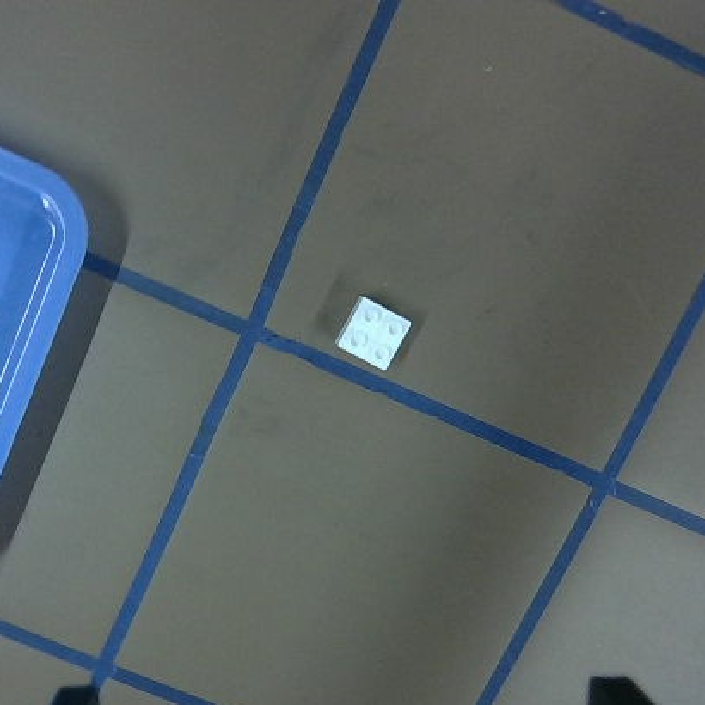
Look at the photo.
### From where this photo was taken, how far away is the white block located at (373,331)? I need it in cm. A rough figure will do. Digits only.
46

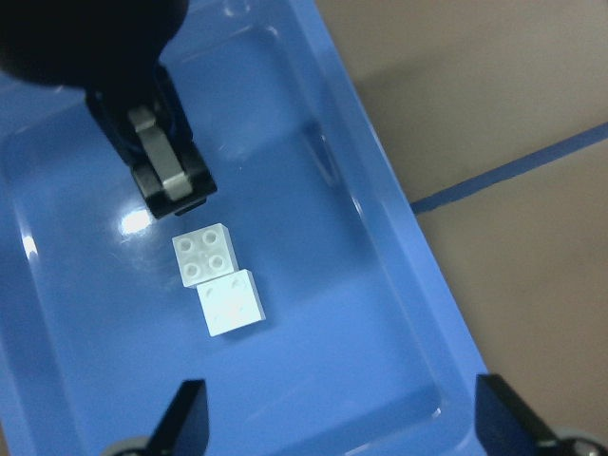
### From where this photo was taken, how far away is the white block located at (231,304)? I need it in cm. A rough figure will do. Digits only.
26

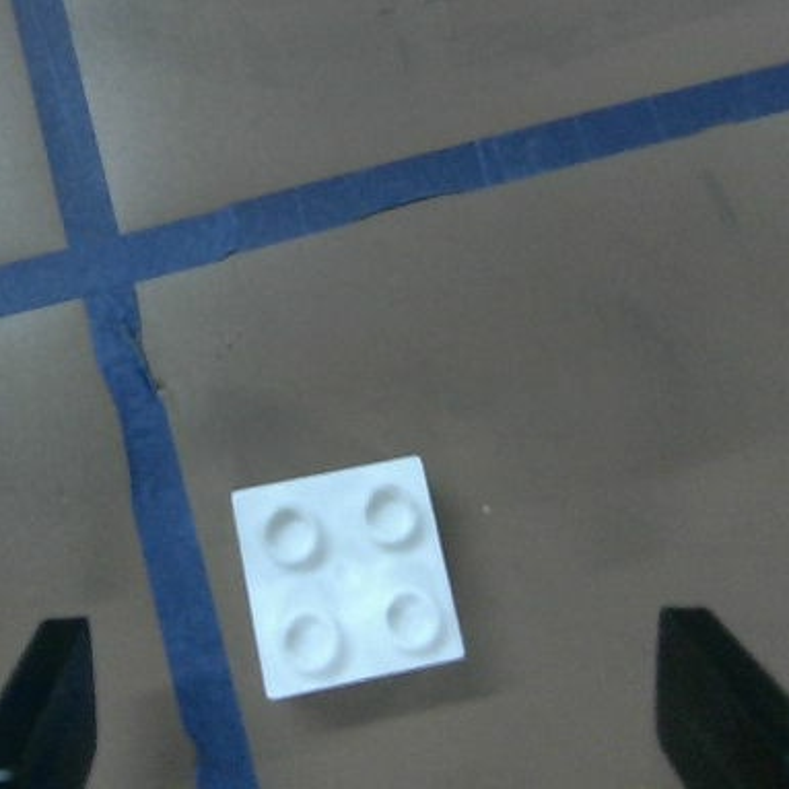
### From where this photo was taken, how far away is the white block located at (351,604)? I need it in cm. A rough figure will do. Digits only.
15

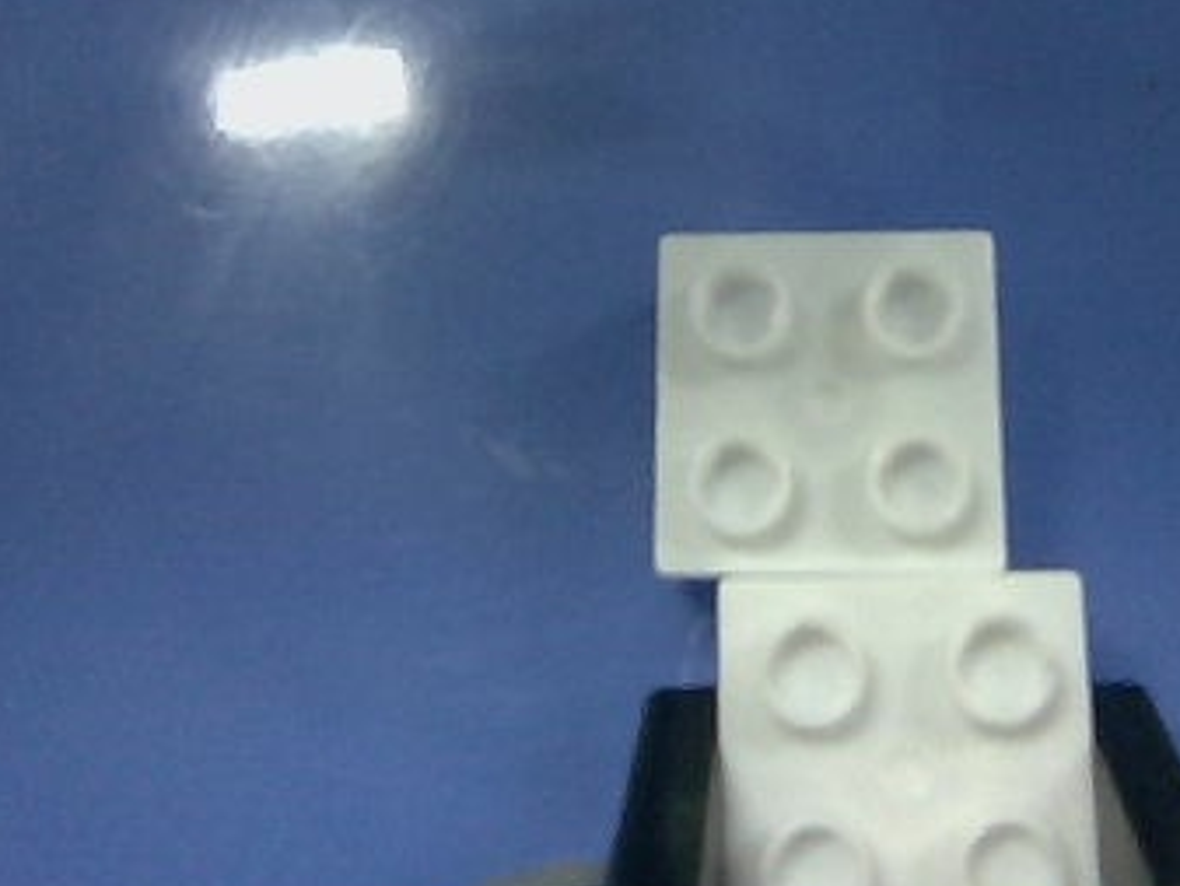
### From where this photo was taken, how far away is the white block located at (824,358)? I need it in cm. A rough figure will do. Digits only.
15

